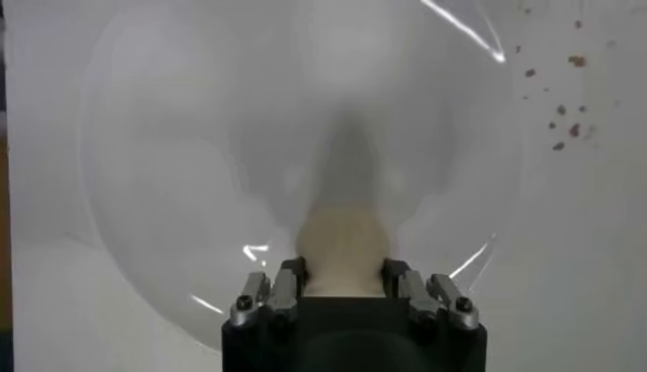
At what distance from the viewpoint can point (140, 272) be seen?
0.795 feet

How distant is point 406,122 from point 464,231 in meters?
0.098

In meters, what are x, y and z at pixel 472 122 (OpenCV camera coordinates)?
(0.112, -0.050, 0.255)

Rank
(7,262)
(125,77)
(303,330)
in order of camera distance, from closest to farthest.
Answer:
(303,330) → (125,77) → (7,262)

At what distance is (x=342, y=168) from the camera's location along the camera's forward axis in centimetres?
25.8

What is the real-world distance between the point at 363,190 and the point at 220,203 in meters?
0.110

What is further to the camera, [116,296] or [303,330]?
[116,296]

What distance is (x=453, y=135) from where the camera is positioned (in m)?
0.257

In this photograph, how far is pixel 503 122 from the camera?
260mm

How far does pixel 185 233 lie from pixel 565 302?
1.029 feet

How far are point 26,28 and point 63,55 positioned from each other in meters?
0.031

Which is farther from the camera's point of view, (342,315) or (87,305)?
(87,305)

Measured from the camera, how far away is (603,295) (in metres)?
0.275

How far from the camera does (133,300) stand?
0.256 metres

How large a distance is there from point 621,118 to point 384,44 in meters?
0.204

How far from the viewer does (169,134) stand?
24.5cm

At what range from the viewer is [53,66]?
0.815ft

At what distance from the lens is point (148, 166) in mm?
244

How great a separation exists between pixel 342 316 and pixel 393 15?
21.3 centimetres

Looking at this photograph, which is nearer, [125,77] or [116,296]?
[125,77]

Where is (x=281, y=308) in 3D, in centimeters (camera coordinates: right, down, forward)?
(-2.0, 5.3, 14.4)

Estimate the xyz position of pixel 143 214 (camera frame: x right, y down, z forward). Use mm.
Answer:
(-137, 20, 245)

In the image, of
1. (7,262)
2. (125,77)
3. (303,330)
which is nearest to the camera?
(303,330)
